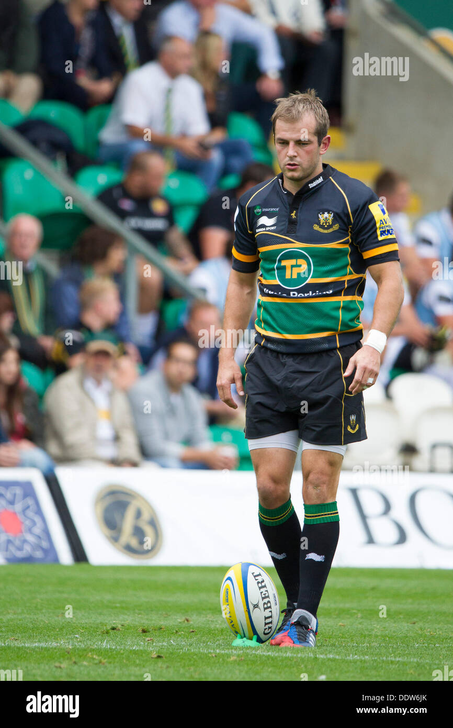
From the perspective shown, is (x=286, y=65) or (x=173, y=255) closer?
(x=173, y=255)

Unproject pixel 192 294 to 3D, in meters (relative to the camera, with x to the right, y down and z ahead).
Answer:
(-0.33, -0.67, 10.19)

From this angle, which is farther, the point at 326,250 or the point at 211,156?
the point at 211,156

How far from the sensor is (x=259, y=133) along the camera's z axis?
43.8 ft

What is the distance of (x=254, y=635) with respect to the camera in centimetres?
464

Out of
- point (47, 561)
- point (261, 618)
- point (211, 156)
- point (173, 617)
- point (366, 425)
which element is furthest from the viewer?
point (211, 156)

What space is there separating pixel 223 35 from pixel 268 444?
31.0 feet

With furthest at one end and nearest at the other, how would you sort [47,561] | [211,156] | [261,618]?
[211,156] > [47,561] > [261,618]

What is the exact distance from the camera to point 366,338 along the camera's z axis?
179 inches

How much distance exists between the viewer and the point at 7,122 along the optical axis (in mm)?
11570

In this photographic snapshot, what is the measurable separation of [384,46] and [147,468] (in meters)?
7.86

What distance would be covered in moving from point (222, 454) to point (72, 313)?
6.27 ft

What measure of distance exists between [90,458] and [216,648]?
486 centimetres

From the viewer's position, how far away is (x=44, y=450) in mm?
9234

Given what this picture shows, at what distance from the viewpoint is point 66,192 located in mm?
10359

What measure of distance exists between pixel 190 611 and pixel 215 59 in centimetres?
828

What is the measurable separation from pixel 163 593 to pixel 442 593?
72.3 inches

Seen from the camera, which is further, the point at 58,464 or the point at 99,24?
the point at 99,24

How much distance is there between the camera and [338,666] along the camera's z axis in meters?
4.01

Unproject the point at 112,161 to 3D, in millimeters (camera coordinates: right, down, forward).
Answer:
(-1293, -2293, 11930)

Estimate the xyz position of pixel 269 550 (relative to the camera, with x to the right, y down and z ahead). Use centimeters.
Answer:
(20, 88, 499)

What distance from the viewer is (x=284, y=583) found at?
4.98 meters

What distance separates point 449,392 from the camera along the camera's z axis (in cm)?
1108
